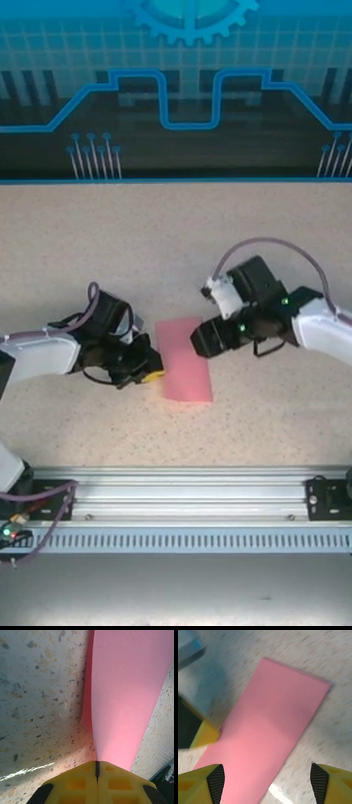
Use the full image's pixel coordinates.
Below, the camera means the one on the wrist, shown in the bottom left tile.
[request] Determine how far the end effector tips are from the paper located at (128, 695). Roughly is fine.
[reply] About 6 cm
